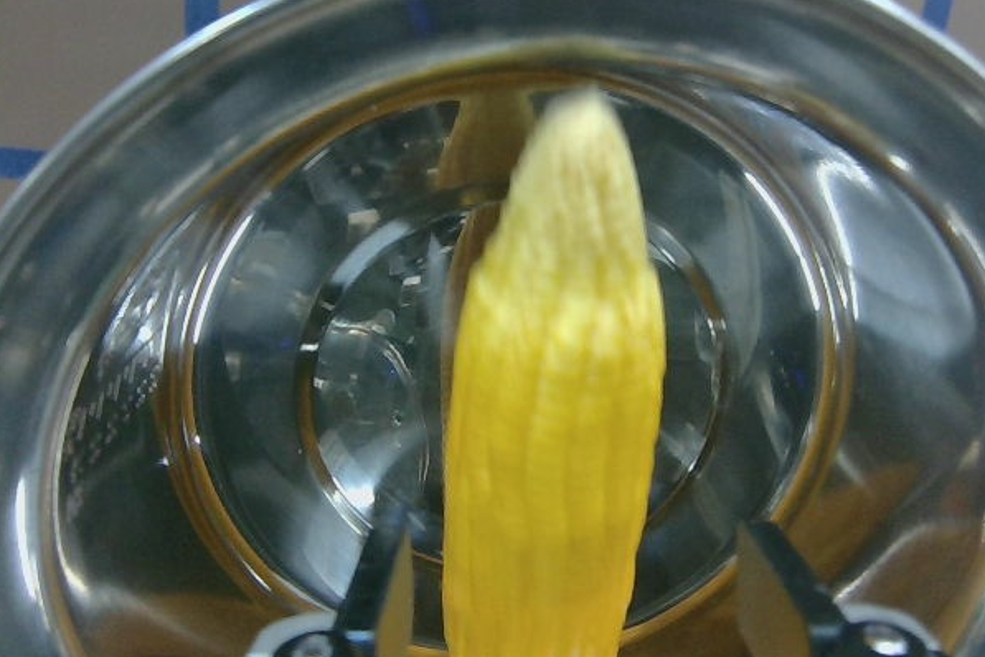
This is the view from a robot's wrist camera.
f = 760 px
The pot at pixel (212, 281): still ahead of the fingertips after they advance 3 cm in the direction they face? yes
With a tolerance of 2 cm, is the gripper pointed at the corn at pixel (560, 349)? no
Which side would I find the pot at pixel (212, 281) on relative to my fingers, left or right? left
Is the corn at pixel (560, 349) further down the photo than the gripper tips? no
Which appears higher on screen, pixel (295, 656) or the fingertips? the fingertips
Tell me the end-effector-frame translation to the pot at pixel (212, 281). left: 9.2 cm, up: 5.4 cm, forward: 5.0 cm
